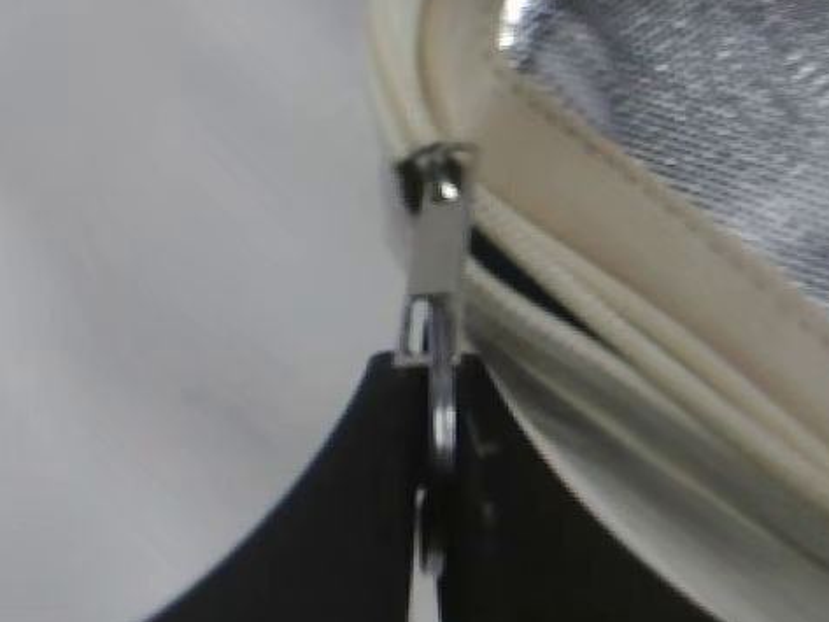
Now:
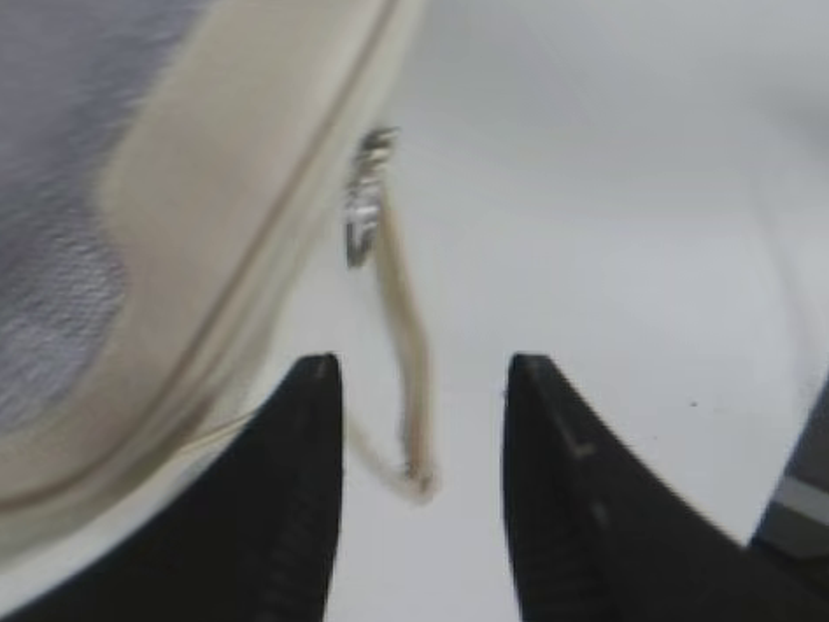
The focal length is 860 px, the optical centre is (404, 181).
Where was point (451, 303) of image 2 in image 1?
out of view
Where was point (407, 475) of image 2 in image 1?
out of view
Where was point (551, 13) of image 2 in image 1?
out of view
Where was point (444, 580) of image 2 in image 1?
out of view
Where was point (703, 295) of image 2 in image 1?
out of view
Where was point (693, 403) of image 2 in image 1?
out of view
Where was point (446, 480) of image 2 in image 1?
out of view
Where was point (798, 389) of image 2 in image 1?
out of view
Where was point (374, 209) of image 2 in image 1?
out of view
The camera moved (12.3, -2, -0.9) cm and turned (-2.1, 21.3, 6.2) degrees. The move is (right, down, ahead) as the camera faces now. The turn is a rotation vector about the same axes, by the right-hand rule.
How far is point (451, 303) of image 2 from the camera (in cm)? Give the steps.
Match in image 1: out of view, so can't triangulate
Depth ≈ 29.5 cm
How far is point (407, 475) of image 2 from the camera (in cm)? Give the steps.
Match in image 1: out of view, so can't triangulate
Depth ≈ 27.4 cm
